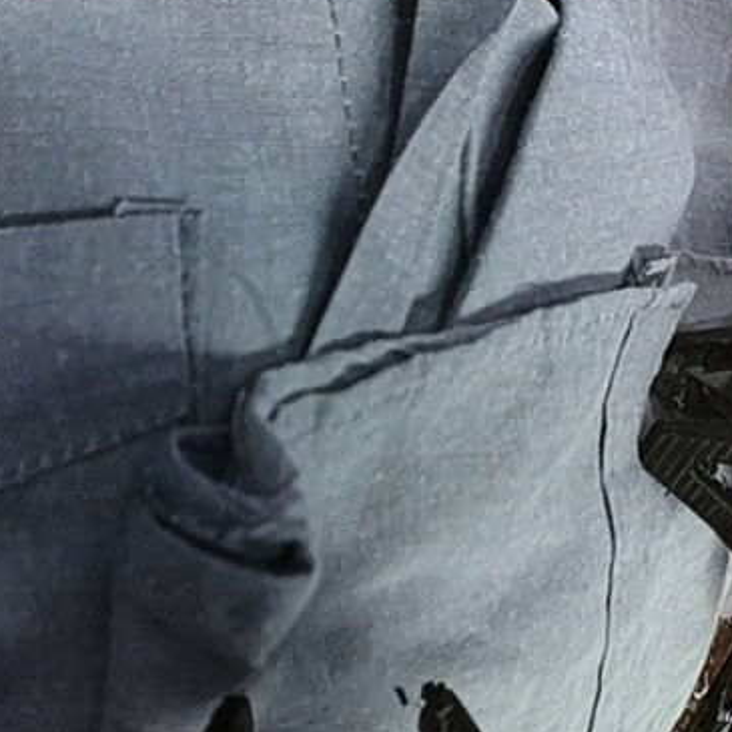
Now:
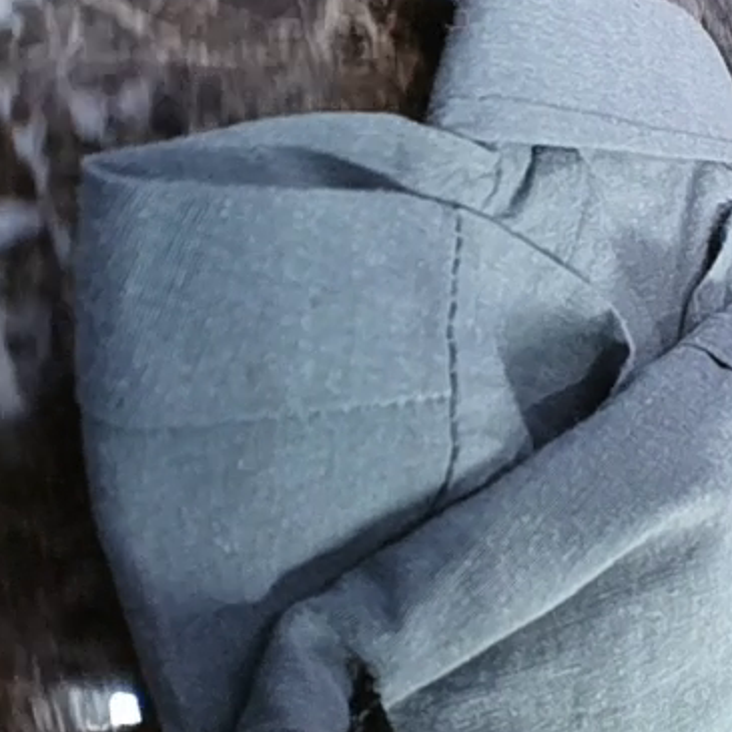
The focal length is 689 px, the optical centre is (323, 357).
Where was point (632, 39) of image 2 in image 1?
out of view
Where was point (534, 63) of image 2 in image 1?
out of view
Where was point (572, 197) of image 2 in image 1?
out of view
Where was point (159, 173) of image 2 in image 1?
out of view
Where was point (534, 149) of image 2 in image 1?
out of view
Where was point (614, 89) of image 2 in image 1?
out of view
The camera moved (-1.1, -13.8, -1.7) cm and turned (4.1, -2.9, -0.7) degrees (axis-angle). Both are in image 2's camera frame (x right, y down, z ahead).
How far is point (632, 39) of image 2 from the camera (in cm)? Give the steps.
Same point in image 1: out of view, so can't triangulate
Depth by eye ≈ 12.6 cm
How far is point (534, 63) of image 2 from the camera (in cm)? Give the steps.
Same point in image 1: out of view, so can't triangulate
Depth by eye ≈ 10.1 cm
